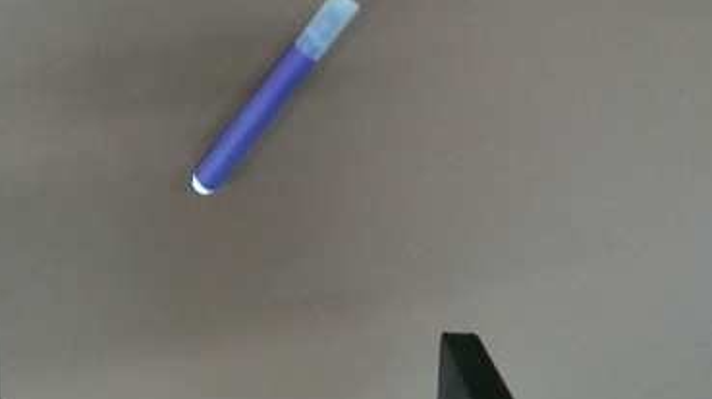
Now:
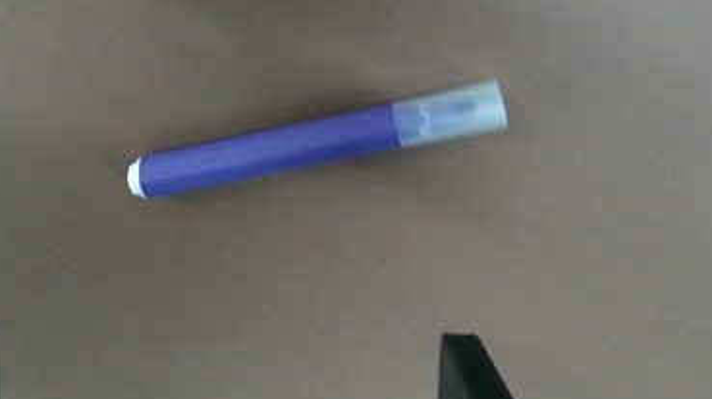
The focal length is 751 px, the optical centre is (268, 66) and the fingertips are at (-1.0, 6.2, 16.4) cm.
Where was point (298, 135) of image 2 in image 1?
[261, 97]
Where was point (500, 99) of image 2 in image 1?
out of view
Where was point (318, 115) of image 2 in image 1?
[264, 77]
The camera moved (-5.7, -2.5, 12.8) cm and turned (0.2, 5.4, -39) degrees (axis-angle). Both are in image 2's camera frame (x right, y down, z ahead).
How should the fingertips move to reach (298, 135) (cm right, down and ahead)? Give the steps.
Match in image 1: (261, 97)
Lens distortion: small
Corrected for the turn = (261, 97) rotated by (-0.2, -5.4, 39) degrees = (176, 65)
Parallax in x = 176 - 298 = -122 px
Pixels from centre = 176 - 268 = -92 px
Depth = (focal length · move right - pixels from centre · move ahead) / parallax = (751 · (-5.7) - (-92) · 12.8) / (-122) = (-4280.7 - (-1177.6)) / (-122) = -3103.1 / (-122) = 25.4 cm
Right of the camera = (x - centre x) · depth / focal length = (298 - 268) · 25.4 / 751 = 1.0 cm
Down from the camera = (y - centre y) · depth / focal length = (135 - 66) · 25.4 / 751 = 2.3 cm
Offset = (right, down, depth) - fingertips = (1.0, 2.3, 25.4) - (-1.0, 6.2, 16.4) = (2.0, -3.9, 9.0) cm
Is that point where the fingertips would close? no
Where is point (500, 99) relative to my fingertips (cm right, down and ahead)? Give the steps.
Match in image 1: out of view, so can't triangulate
Depth ≈ 24.5 cm
Right of the camera = (x - centre x) · depth / focal length = (500 - 268) · 24.5 / 751 = 7.6 cm
Down from the camera = (y - centre y) · depth / focal length = (99 - 66) · 24.5 / 751 = 1.1 cm
Offset = (right, down, depth) - fingertips = (7.6, 1.1, 24.5) - (-1.0, 6.2, 16.4) = (8.6, -5.1, 8.1) cm
Is that point where the fingertips would close? no
